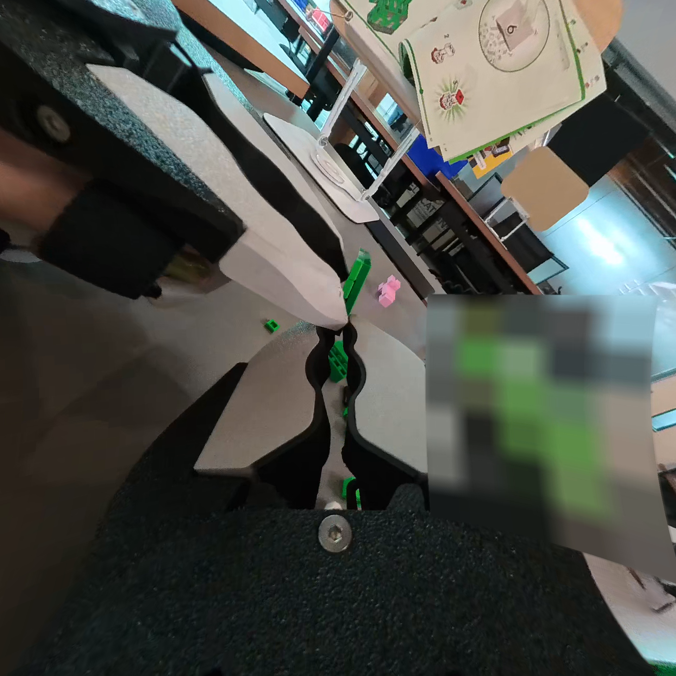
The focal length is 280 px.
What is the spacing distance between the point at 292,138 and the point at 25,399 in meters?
0.517

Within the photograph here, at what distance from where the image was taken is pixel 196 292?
10.1 centimetres

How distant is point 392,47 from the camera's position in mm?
389

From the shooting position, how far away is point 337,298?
10.5 centimetres

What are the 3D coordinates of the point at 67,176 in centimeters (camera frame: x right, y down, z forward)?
(-6.5, -3.9, 6.8)

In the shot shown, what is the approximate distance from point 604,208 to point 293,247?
4039 millimetres

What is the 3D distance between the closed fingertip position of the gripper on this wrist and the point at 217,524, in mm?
105

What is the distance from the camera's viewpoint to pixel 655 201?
2672 mm

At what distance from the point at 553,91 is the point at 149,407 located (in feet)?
1.721

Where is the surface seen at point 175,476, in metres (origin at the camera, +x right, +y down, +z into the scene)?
(-0.035, 0.030, 0.061)

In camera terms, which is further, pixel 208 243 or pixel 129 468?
pixel 129 468

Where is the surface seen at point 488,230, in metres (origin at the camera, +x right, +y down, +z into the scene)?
(0.766, -0.546, 1.440)

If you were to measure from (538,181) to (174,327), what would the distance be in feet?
5.624

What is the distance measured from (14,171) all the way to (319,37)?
2.380 meters

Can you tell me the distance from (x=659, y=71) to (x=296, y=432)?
14.038 ft

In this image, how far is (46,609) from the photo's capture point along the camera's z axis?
0.266 ft

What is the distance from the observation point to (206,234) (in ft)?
0.236

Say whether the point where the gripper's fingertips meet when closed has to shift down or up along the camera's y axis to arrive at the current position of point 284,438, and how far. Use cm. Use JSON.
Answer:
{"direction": "down", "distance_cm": 3.5}

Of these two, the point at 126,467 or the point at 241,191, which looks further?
the point at 126,467

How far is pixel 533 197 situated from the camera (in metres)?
1.348

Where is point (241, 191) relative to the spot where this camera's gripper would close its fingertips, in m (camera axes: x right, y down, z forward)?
(-0.027, -0.031, -0.064)

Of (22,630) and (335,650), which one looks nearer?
(335,650)

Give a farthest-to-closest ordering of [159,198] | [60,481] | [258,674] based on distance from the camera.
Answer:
[60,481] → [159,198] → [258,674]

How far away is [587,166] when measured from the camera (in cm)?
118.9

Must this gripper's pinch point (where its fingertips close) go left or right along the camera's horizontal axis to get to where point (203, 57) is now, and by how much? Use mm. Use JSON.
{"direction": "left", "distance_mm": 50}

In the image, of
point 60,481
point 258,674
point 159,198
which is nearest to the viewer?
point 258,674

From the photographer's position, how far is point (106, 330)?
13.1 cm
